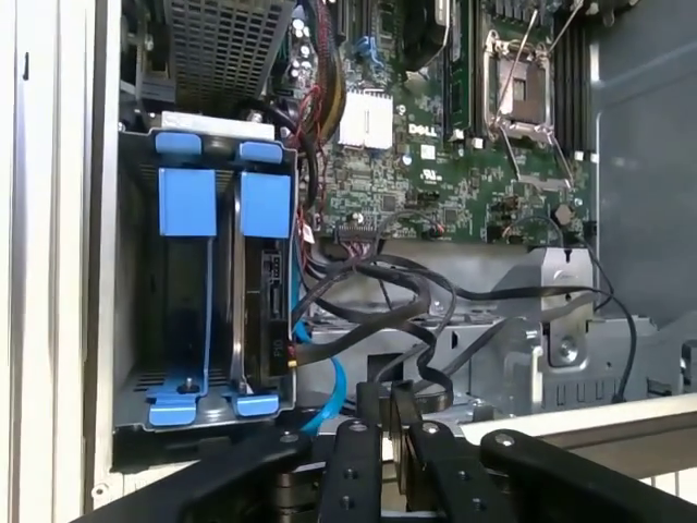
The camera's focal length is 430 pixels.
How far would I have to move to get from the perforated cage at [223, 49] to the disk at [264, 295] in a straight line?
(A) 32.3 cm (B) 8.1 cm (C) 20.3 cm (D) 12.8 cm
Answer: (D) 12.8 cm
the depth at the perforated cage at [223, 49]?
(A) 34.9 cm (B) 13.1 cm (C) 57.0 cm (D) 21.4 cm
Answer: (D) 21.4 cm
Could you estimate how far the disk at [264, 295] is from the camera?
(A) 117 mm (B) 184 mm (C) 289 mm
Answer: (B) 184 mm
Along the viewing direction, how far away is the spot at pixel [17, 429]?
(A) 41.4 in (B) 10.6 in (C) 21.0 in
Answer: (B) 10.6 in
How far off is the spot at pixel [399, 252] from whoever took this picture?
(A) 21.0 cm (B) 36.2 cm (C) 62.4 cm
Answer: (B) 36.2 cm
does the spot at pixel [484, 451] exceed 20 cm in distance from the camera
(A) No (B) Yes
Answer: (A) No
